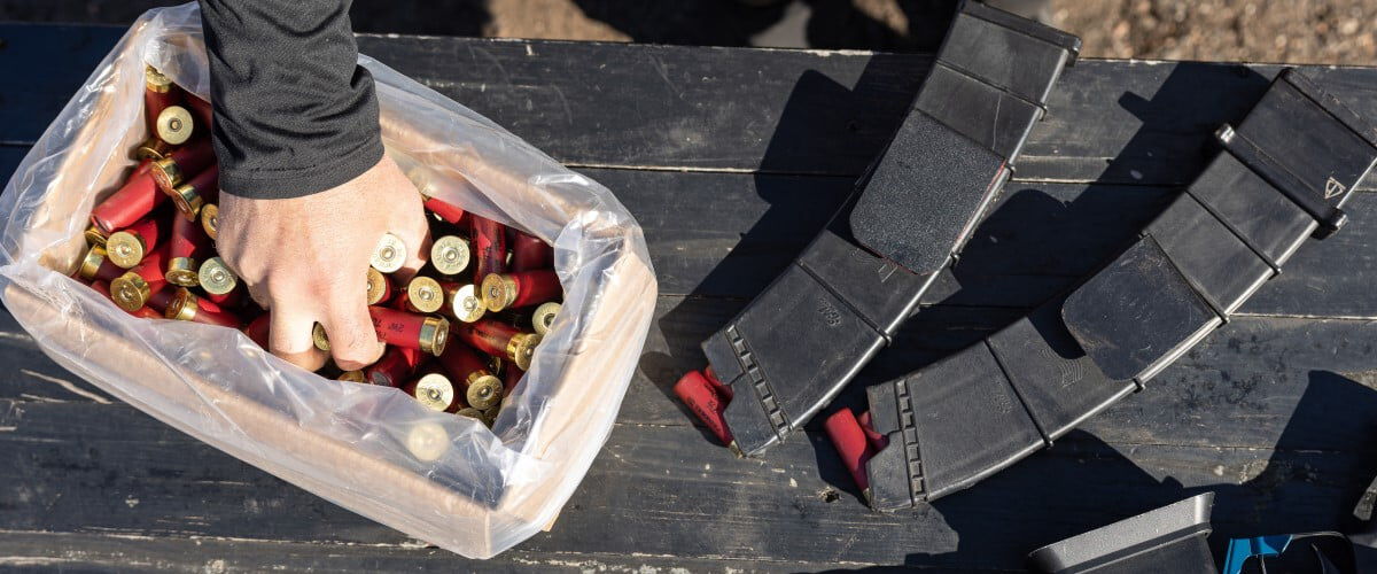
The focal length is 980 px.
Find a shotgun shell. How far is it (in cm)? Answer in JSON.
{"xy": [500, 340], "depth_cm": 52.8}
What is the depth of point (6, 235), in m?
0.497
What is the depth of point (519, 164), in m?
0.515
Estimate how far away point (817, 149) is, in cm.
60.0
